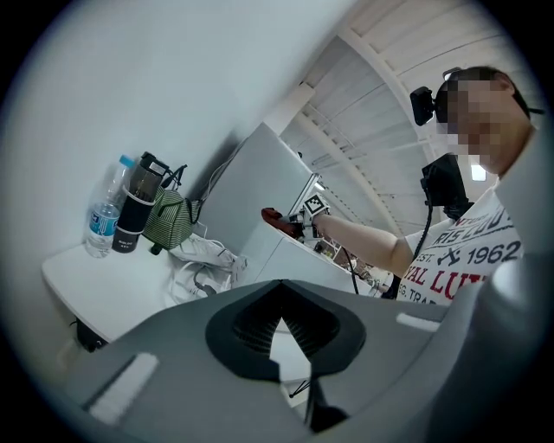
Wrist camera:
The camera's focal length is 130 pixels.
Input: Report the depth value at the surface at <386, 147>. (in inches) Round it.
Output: 61 in or so.
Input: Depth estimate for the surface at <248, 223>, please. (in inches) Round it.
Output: 31 in from the camera.
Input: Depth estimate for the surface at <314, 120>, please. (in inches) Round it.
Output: Somewhere near 77 in.
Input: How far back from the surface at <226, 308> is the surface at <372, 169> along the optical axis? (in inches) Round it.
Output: by 82 in
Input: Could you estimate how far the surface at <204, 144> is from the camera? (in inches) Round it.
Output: It's about 20 in away.
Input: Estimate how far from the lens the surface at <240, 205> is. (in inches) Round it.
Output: 29 in, roughly.
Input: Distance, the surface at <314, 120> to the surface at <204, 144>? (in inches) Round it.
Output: About 88 in.
